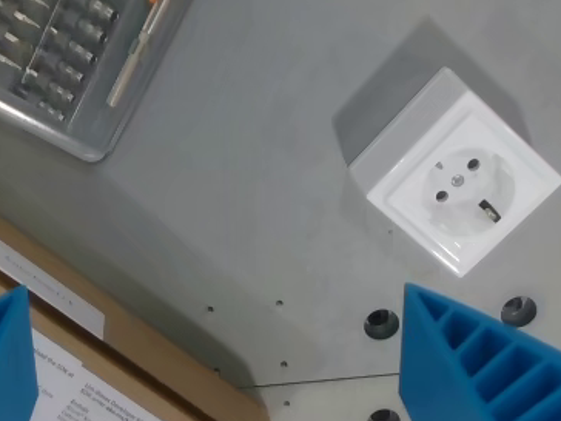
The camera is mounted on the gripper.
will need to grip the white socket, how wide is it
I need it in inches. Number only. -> 2.8
